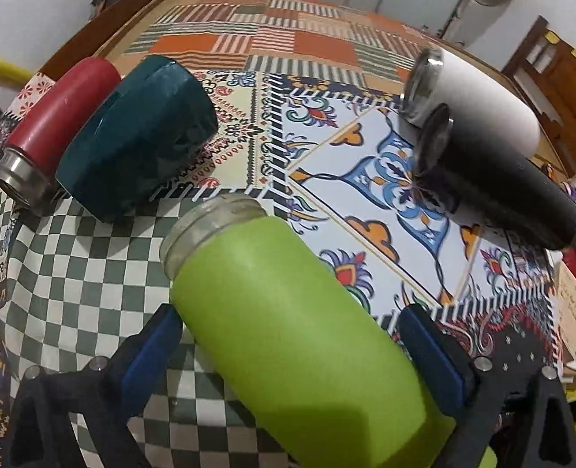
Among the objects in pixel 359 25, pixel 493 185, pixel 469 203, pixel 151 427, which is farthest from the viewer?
pixel 359 25

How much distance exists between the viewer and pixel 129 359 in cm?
7.0

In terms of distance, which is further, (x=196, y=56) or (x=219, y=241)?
(x=196, y=56)

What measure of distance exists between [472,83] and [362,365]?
0.223 meters

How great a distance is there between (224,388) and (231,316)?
2.44 inches

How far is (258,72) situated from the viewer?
0.777ft

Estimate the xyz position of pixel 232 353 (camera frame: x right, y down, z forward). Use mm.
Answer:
(-19, 40, 84)

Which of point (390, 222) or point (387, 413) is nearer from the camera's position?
point (387, 413)

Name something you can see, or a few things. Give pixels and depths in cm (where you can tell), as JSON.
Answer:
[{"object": "white tumbler", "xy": [476, 95], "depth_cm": 15.9}, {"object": "lime green cup", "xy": [300, 334], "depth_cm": 8.0}, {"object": "dark teal cup", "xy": [141, 135], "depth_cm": 11.3}, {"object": "patterned cloth", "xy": [335, 157], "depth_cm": 19.5}, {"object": "red flask", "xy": [57, 126]}, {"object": "black bottle", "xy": [498, 184], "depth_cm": 15.4}]

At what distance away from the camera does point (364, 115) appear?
0.225 metres

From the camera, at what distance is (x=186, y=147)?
0.140 metres

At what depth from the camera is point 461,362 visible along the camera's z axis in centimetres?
6.7

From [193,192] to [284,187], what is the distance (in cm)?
5.9

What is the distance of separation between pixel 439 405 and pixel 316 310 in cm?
5.6

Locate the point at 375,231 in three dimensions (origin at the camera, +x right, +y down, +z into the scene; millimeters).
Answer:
(56, -2, 170)

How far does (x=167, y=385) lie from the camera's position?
0.113m

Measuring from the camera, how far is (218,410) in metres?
0.112

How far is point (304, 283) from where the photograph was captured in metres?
0.089
